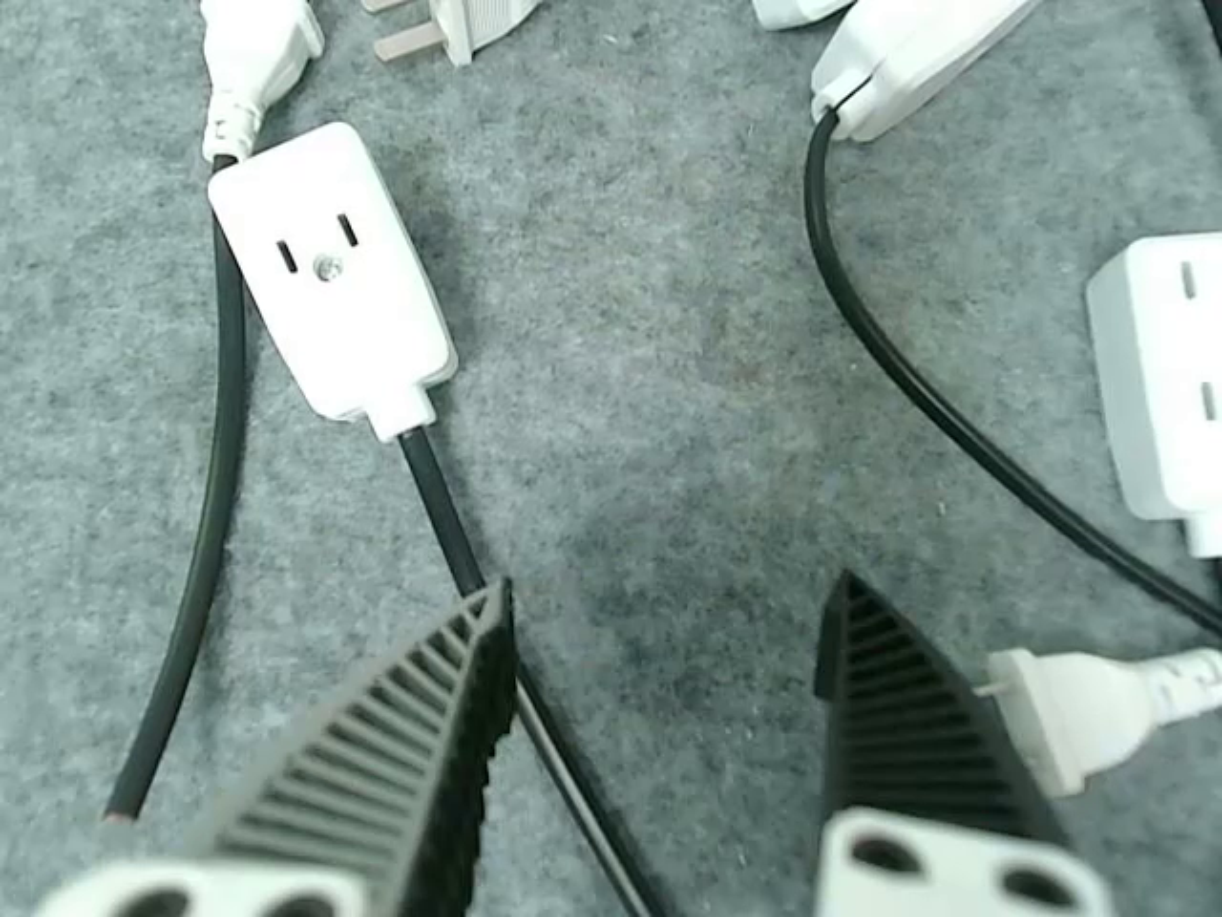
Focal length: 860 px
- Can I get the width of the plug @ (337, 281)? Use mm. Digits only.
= 30
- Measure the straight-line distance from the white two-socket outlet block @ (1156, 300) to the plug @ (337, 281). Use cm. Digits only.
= 14.7
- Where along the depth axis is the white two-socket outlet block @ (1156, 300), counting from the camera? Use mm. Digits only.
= 154
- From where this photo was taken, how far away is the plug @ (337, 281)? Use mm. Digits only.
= 157
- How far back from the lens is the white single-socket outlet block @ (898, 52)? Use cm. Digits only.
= 15.8
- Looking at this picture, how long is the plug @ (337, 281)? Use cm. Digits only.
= 5.6
